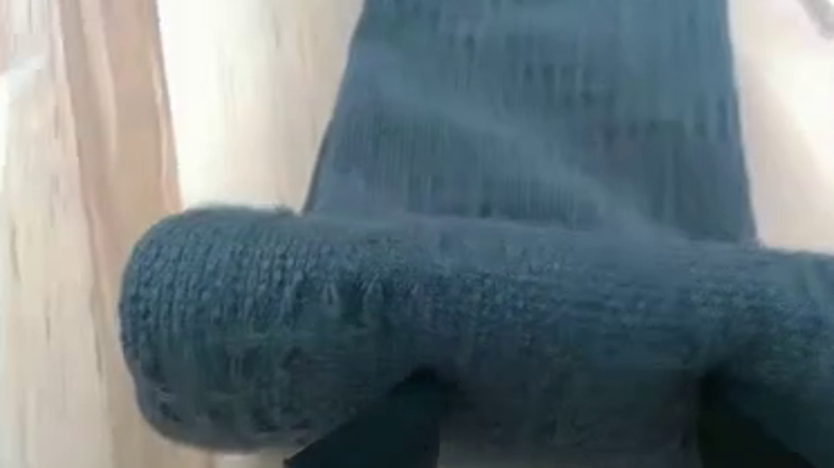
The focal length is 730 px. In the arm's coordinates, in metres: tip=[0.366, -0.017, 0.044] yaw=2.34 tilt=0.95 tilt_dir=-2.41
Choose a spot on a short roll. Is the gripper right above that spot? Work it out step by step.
Short roll: at (545, 359)
Spot straight below the gripper: (580, 410)
Error right in the picture ≈ -0.006 m
Error up in the picture ≈ 0.006 m
Picture right, in the arm's axes = (cos(yaw), sin(yaw)) = (cos(2.34), sin(2.34)) = (-0.696, 0.718)
Picture up, in the arm's axes = (-sin(yaw), cos(yaw)) = (-0.718, -0.696)
Move = error right × picture right + error up × picture up = -0.006 × (-0.696, 0.718) + 0.006 × (-0.718, -0.696) = (0.000, -0.008) m
Target = tip + move = (0.366, -0.017) + (0.000, -0.008) = (0.366, -0.025) m
Length of the move = √(0.000² + (-0.008)²) = 0.008 m
Lined up (within 0.02 m)? 0.008 < 0.02, so yes
